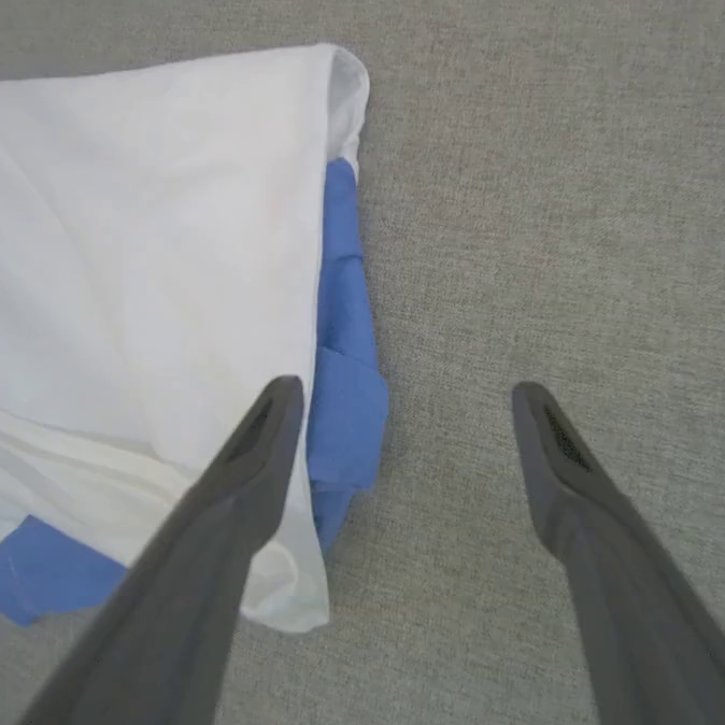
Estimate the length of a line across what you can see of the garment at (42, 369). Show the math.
Physical span ≈ 20.2 cm
Opposite edges: (42, 79), (42, 613)
Span in the image = 613 − 79 = 534 px
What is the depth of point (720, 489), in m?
0.138
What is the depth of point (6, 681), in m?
0.188
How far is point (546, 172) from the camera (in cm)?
16.6
